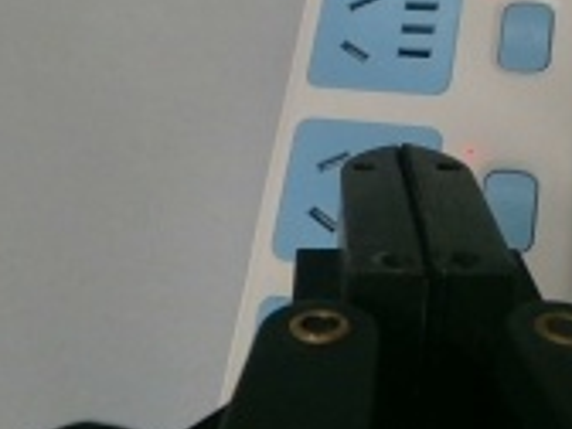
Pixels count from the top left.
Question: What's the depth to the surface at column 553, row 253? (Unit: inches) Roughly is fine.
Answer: Approx. 6 in

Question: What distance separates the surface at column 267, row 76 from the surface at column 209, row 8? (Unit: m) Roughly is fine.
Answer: Approx. 0.03 m

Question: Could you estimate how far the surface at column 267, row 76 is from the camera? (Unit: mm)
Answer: Approx. 212 mm

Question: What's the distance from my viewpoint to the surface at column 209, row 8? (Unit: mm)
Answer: Approx. 225 mm

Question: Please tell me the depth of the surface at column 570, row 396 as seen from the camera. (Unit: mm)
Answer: Approx. 61 mm

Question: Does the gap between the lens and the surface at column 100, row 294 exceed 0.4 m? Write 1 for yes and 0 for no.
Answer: 0

